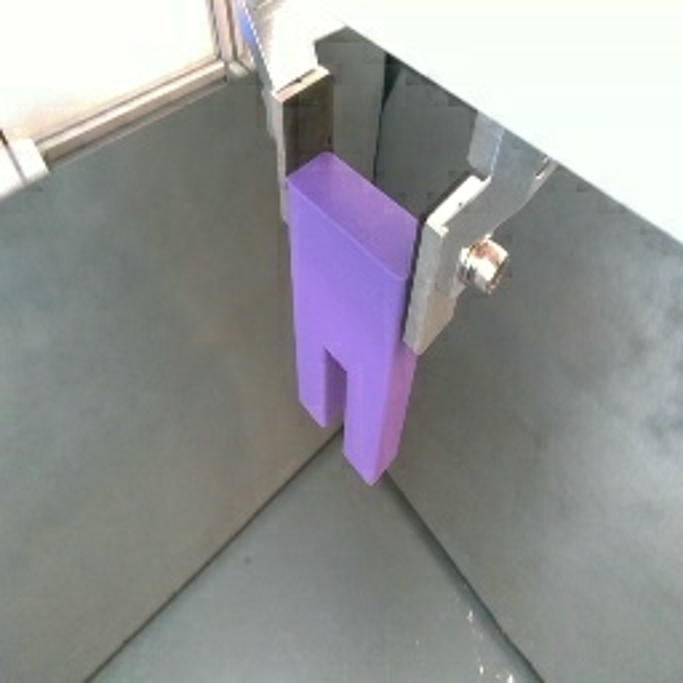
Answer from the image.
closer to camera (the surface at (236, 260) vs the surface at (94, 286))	surface at (94, 286)
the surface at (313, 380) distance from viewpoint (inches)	7.9
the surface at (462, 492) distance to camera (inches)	11.0
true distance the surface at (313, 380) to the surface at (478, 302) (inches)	5.5
